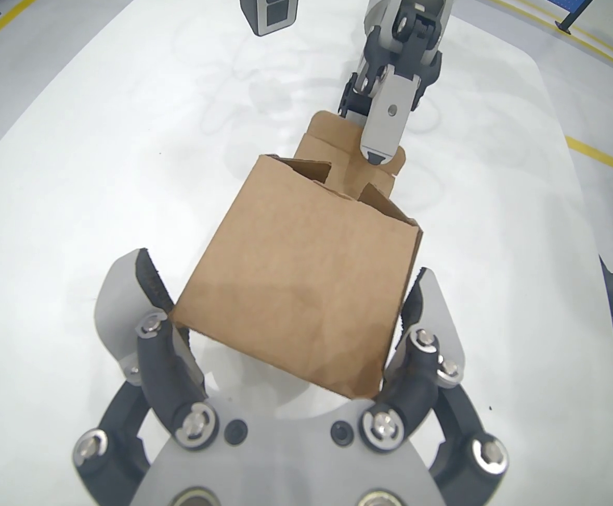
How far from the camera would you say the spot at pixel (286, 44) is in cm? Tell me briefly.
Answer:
Close to 28.2 cm.
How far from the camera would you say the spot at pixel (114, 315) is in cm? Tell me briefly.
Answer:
Close to 7.7 cm.
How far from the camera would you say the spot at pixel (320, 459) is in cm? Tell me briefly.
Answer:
Close to 5.2 cm.
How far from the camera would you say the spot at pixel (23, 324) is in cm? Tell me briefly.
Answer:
Close to 13.2 cm.
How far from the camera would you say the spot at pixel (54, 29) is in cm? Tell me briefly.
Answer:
Close to 105.2 cm.
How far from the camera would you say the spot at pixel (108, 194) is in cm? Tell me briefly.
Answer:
Close to 17.5 cm.
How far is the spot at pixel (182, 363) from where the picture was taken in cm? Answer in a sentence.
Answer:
I'd estimate 7.1 cm.
